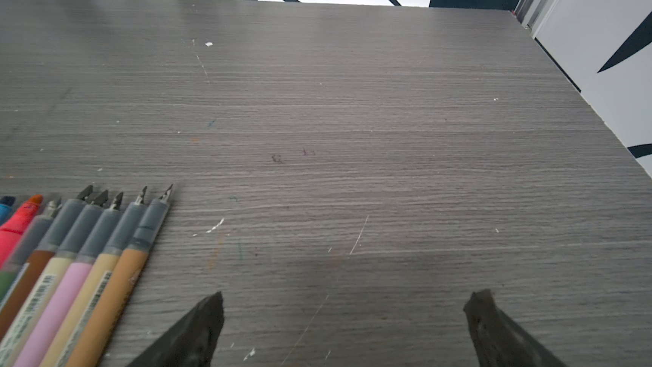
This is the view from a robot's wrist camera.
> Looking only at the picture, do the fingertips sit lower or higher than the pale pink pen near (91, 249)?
Lower
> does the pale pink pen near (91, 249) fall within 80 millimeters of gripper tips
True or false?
False
